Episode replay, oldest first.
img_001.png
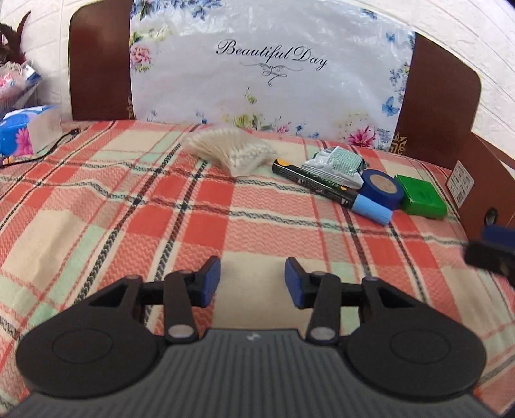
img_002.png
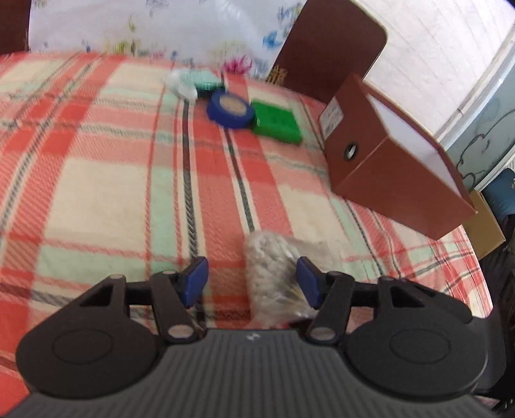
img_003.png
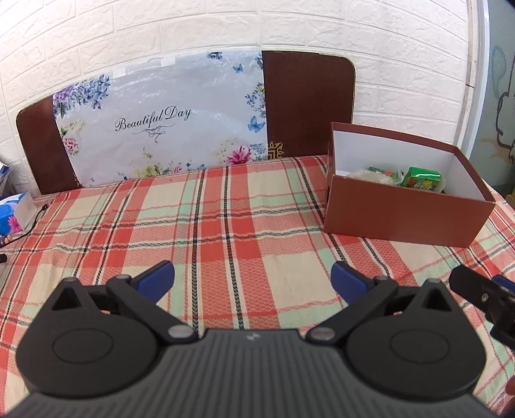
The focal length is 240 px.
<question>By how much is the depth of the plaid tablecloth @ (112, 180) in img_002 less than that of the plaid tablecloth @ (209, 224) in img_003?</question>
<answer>19.9 cm.</answer>
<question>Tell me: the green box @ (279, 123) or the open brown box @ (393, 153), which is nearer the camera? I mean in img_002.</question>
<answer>The open brown box.</answer>
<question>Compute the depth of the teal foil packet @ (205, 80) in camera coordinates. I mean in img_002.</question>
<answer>25.9 cm.</answer>
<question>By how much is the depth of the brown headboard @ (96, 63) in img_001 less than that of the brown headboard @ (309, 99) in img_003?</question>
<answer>14.4 cm.</answer>
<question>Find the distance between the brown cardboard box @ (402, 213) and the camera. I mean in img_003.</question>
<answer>27.8 cm.</answer>
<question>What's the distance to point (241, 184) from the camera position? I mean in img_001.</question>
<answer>23.4 cm.</answer>
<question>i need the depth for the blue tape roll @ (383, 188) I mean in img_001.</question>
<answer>23.3 cm.</answer>
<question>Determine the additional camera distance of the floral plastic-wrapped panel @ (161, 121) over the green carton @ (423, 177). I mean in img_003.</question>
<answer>12.5 cm.</answer>
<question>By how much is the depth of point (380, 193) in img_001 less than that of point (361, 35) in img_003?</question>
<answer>16.5 cm.</answer>
